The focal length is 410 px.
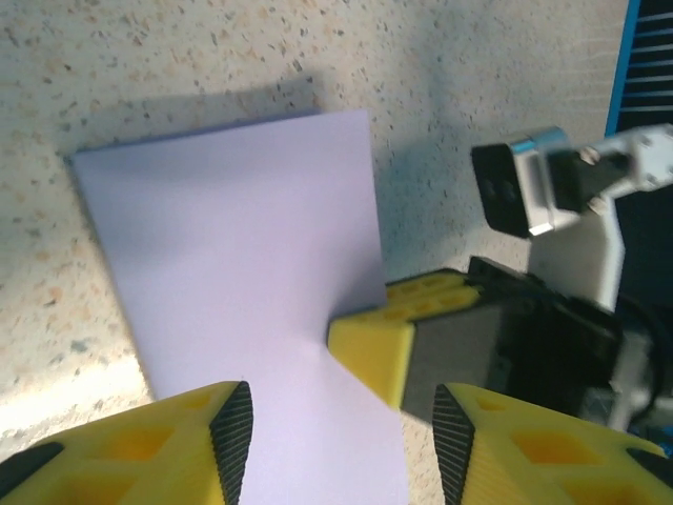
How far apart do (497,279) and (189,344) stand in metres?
0.14

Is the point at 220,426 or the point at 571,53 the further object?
the point at 571,53

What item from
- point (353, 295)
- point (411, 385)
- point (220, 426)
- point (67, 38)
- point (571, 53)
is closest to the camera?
point (220, 426)

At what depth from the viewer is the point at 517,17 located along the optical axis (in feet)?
0.92

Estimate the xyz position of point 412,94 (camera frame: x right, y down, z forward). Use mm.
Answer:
(40, -83, 214)

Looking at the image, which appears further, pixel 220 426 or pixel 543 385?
pixel 543 385

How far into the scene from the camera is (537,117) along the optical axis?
340mm

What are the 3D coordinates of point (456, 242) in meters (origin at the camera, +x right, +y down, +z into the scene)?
(0.083, -0.006, 0.281)

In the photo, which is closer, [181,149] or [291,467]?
[181,149]

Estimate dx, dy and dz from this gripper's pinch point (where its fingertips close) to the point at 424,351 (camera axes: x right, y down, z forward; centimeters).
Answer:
(3.1, 0.3, 5.9)

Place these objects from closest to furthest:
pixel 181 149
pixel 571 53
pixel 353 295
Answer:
pixel 181 149, pixel 353 295, pixel 571 53

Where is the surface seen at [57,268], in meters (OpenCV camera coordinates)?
(-0.079, 0.005, 0.114)

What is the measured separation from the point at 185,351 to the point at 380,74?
14.9 centimetres

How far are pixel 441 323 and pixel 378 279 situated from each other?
0.04 m

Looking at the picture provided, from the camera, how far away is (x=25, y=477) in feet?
0.18

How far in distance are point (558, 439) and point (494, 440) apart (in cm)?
1.3

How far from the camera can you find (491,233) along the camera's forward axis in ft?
1.05

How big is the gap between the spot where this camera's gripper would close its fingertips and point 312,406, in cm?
9.6

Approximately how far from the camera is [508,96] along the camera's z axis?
293mm

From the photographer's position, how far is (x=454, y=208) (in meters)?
0.27

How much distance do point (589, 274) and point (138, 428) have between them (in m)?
0.16

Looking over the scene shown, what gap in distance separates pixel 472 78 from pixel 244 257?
0.19 m

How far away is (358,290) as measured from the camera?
176 mm

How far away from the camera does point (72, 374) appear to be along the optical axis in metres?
0.12

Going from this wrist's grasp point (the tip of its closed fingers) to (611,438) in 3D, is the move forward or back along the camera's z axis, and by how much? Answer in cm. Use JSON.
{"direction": "back", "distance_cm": 2.9}

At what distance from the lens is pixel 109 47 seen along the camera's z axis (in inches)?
4.44

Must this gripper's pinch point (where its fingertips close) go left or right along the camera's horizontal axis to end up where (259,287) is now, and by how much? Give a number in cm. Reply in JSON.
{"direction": "left", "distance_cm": 3.0}
